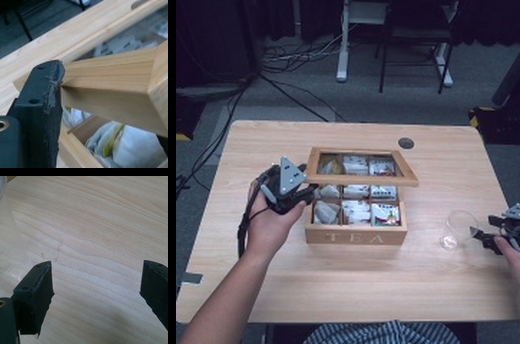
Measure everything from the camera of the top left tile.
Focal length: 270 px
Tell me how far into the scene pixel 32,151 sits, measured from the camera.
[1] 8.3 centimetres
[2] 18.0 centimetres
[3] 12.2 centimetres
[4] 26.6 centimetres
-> 1
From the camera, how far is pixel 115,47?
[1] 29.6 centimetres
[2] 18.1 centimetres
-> 1
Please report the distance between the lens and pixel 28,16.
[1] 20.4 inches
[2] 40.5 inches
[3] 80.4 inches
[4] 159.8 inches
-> 3
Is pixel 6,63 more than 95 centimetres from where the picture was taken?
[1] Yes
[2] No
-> 2
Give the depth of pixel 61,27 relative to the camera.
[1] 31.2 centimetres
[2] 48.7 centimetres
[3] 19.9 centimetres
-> 2
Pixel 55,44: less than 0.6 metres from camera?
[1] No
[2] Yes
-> 2
